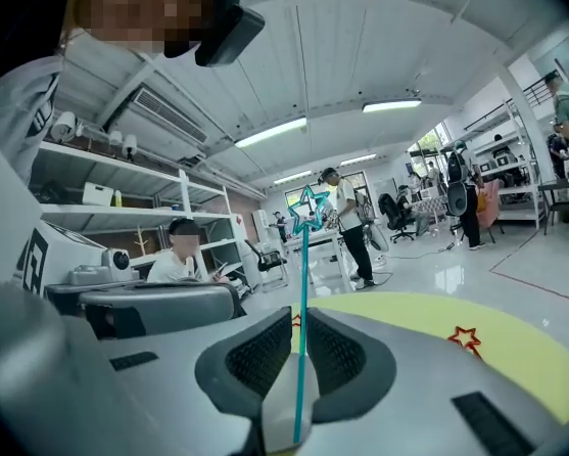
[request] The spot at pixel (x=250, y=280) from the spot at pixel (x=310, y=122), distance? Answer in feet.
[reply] 10.5
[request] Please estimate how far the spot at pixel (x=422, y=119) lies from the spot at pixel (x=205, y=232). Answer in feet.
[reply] 19.3
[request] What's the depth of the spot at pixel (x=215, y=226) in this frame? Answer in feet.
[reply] 9.2
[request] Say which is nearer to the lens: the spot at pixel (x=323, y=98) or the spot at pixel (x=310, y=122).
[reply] spot at pixel (x=323, y=98)
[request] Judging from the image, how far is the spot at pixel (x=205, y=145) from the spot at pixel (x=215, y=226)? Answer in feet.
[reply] 5.3
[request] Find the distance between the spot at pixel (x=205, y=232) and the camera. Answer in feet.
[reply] 9.3
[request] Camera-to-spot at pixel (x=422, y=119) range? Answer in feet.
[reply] 8.6
